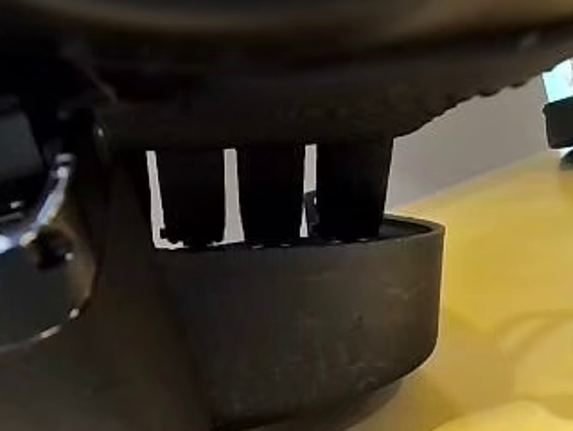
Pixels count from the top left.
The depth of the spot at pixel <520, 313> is 164mm.
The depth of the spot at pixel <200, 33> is 53mm.
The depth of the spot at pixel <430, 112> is 78mm.
